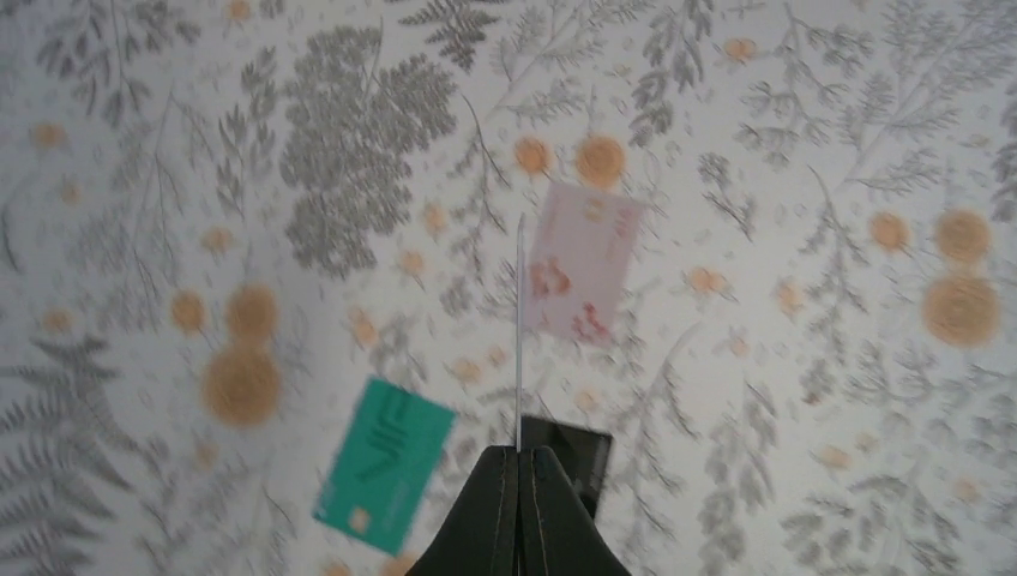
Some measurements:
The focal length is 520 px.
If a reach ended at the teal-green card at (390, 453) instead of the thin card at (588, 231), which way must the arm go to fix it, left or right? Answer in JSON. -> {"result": "right"}
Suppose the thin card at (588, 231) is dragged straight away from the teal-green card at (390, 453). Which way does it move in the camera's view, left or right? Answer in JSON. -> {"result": "right"}
